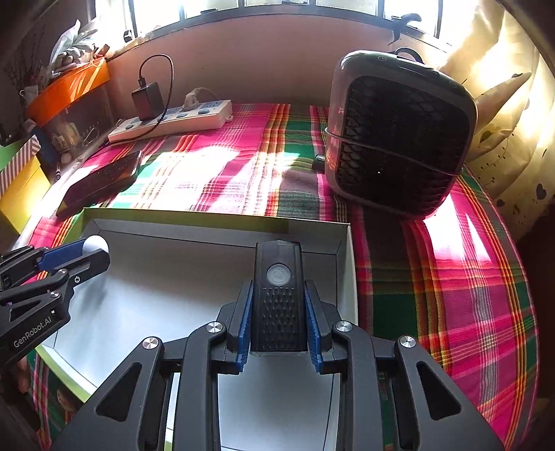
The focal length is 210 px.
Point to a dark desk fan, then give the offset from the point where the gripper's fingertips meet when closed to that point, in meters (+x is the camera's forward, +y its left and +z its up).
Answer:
(399,135), offset (-0.012, -0.084, 0.103)

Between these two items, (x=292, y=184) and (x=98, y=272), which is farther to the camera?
(x=292, y=184)

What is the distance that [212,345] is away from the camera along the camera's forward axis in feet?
0.223

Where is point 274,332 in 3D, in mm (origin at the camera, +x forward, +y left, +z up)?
(95, 1, -48)

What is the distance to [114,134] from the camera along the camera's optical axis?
29.6 centimetres

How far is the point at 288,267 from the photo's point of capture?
0.381ft

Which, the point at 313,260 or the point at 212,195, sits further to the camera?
the point at 212,195

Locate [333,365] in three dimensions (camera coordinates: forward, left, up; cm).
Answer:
(6.2, -2.0, -4.6)

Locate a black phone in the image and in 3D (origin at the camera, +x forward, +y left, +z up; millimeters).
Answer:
(101, 180), at (218, 244, 72)

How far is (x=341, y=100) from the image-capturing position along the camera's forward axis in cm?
12.3

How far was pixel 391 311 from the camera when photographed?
0.126m

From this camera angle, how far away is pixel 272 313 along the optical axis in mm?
101

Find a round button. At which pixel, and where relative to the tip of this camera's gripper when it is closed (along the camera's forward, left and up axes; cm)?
[279,274], offset (-1.5, -0.1, 1.4)

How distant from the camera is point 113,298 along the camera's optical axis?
13.1 cm

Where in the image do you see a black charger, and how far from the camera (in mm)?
(148, 102), 271 mm

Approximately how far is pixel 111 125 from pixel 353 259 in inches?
25.84

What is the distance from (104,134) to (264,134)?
455 millimetres

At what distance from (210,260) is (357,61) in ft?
0.580

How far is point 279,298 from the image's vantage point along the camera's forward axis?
0.105m

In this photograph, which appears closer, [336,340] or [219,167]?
[336,340]
